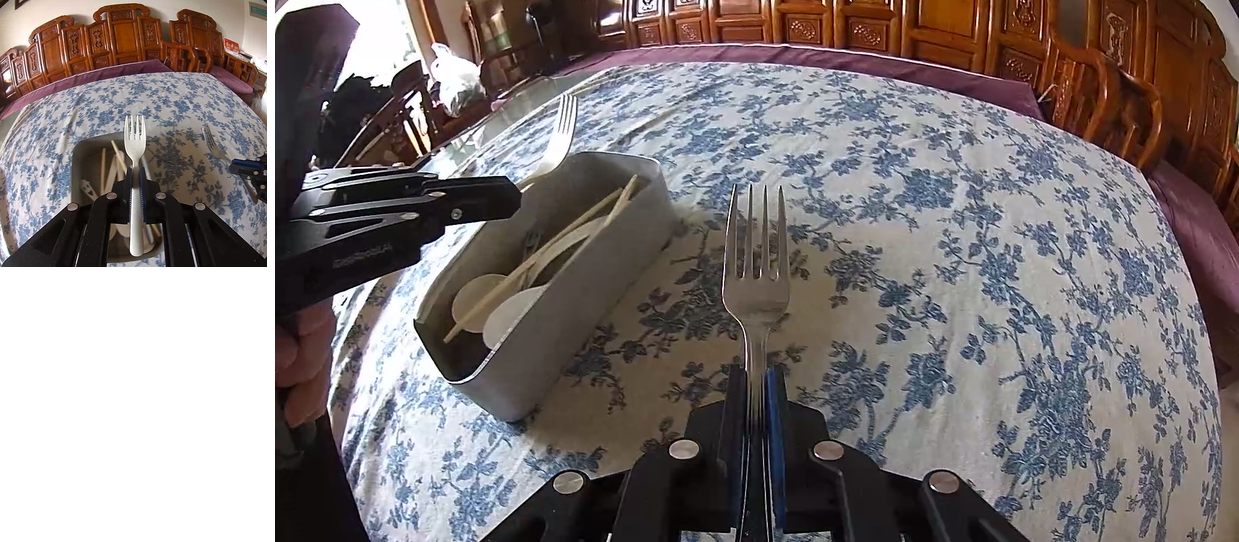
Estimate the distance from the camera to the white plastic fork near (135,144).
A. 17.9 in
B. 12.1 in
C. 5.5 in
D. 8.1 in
C.
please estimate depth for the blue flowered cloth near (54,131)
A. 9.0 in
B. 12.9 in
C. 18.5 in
B.
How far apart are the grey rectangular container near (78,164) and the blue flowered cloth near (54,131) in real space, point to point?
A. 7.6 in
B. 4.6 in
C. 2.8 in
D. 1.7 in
A.
